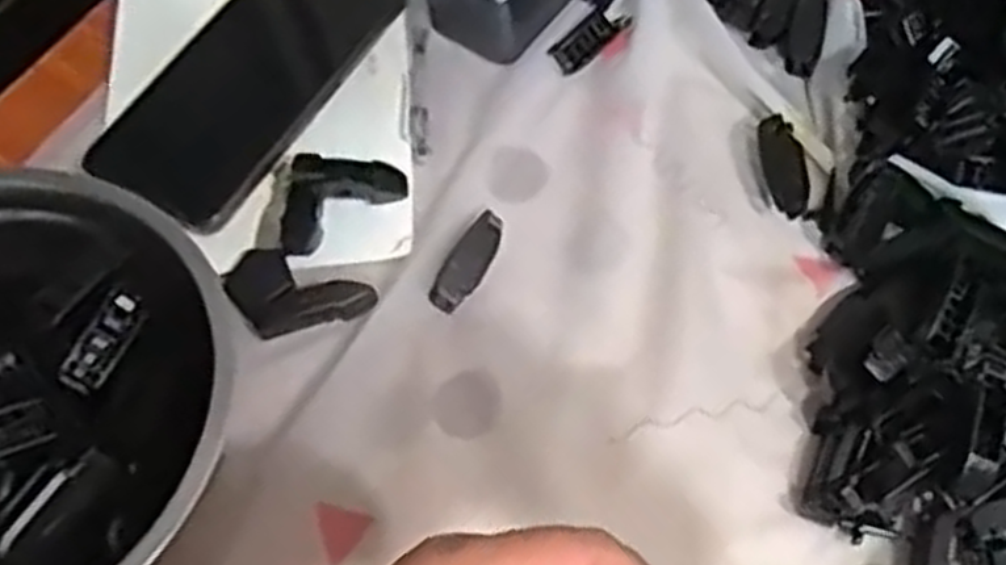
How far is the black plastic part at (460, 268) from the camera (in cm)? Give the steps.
Edge pixels: (495, 214), (439, 311)
True size ≈ 5.3 cm
Size in the image = sqrt((495 - 439)^2 + (311 - 214)^2) = 112 px
Focal length ≈ 1020 px
Distance from the camera = focal length * true size / size in the image = 1020 * 5.3 / 112 = 48.3 cm
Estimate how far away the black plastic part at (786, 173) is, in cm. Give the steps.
Edge pixels: (775, 114), (791, 219)
True size ≈ 5.2 cm
Size in the image = sqrt((791 - 775)^2 + (219 - 114)^2) = 106 px
Distance from the camera = focal length * true size / size in the image = 1020 * 5.2 / 106 = 50.0 cm
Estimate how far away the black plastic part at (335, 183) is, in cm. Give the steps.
Edge pixels: (285, 196), (408, 196)
True size ≈ 5.9 cm
Size in the image = 408 - 285 = 123 px
Distance from the camera = focal length * true size / size in the image = 1020 * 5.9 / 123 = 48.9 cm
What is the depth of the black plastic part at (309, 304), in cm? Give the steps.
Edge pixels: (243, 317), (371, 285)
True size ≈ 6.0 cm
Size in the image = sqrt((371 - 243)^2 + (317 - 285)^2) = 132 px
Distance from the camera = focal length * true size / size in the image = 1020 * 6.0 / 132 = 46.4 cm
